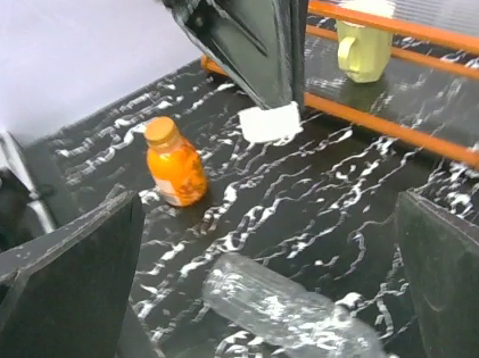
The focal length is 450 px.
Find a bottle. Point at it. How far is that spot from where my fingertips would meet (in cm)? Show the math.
Where the fingertips would meet: pixel (264, 200), depth ≈ 14.9 cm
Bottle: pixel (335, 344), depth ≈ 44.0 cm
Forward = object depth - fingertip depth = 44.0 - 14.9 = 29.1 cm
Right of the fingertips ≈ 6.7 cm
Down from the fingertips ≈ 18.2 cm
Total distance = sqrt(forward^2 + right^2 + down^2) = sqrt(29.1^2 + 6.7^2 + 18.2^2) = 35.0 cm
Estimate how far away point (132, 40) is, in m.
0.820
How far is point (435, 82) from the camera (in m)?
0.706
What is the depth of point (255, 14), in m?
0.239
